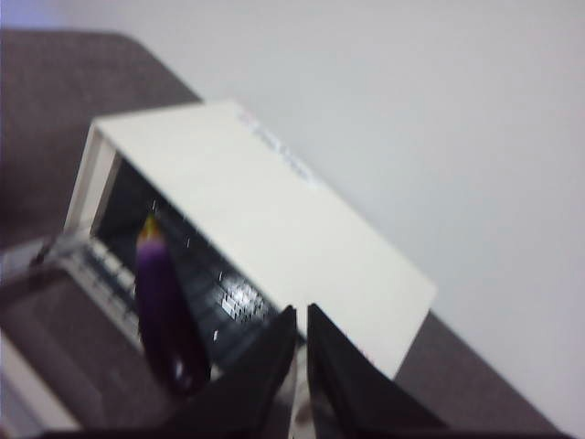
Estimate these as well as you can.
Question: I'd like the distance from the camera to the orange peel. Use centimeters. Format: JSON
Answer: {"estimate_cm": null}

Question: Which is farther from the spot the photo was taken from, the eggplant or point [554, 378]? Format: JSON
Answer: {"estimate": "point [554, 378]"}

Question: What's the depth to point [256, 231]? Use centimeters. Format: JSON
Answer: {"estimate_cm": 39.4}

